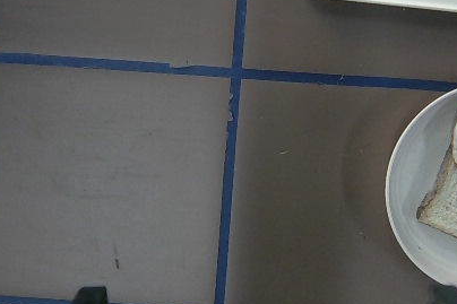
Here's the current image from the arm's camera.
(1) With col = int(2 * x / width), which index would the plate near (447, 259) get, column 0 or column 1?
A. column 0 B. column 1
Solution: B. column 1
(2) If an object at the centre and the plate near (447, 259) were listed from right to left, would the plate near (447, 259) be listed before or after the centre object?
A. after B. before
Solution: B. before
